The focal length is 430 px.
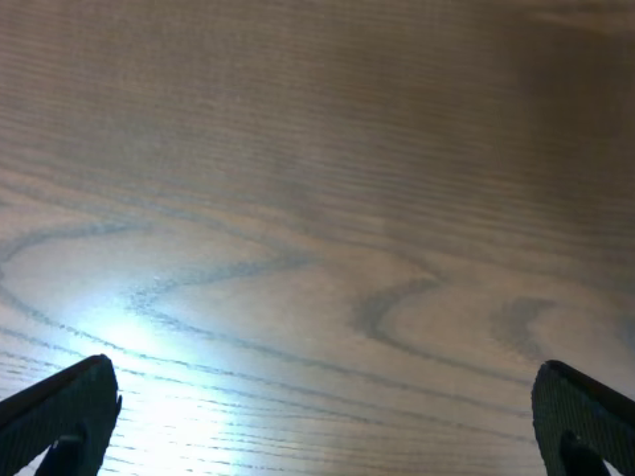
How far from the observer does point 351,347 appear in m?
0.27

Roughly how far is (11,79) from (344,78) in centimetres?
20.6

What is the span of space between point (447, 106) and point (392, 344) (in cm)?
15.6

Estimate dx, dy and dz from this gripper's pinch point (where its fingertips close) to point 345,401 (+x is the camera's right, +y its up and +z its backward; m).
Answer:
(0.018, -0.069, -0.177)

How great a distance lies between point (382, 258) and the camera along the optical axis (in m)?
0.27

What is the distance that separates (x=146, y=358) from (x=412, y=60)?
0.827 ft

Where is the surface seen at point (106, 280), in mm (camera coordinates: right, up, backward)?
(-131, -27, -266)

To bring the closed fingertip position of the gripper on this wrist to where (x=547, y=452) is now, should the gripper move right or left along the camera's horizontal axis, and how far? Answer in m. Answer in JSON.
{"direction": "right", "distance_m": 0.048}

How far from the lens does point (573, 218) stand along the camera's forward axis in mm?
277

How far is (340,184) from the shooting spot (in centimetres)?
27.1

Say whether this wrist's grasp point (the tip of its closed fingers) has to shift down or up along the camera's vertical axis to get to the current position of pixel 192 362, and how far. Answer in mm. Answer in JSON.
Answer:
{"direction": "down", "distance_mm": 44}

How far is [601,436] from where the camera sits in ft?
0.24

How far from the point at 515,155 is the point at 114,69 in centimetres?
25.9

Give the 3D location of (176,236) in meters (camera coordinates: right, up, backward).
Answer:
(-0.087, 0.001, -0.267)

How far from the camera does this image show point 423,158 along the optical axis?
27.3cm

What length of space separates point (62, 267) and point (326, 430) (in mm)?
193

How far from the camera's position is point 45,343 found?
0.869ft

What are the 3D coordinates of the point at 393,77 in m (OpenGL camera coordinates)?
(0.048, 0.102, -0.271)

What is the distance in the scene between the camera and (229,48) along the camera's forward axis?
0.27 metres

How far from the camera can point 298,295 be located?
270mm

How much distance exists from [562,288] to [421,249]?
0.10 meters

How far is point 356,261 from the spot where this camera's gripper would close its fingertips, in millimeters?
179
